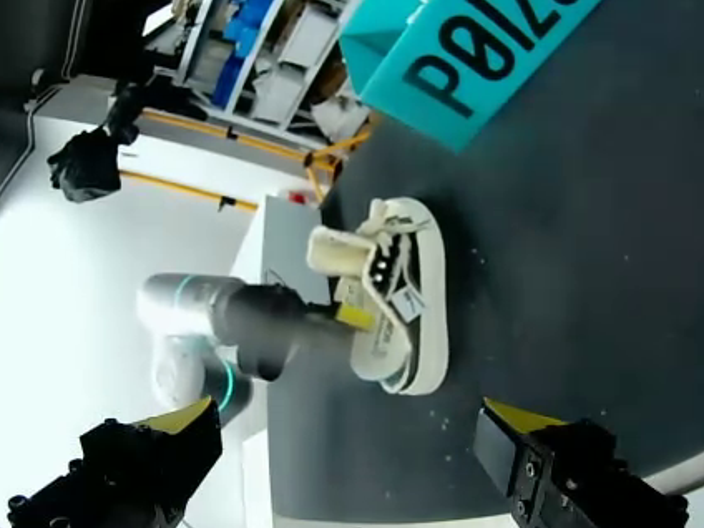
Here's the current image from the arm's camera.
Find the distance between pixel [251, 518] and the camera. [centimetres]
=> 121.7cm
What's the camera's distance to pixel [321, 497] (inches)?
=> 20.5in
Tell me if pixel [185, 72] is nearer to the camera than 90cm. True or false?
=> false
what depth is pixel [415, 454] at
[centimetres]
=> 36.3cm
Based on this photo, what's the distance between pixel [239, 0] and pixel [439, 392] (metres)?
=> 2.480m
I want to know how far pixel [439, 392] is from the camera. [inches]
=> 14.3in
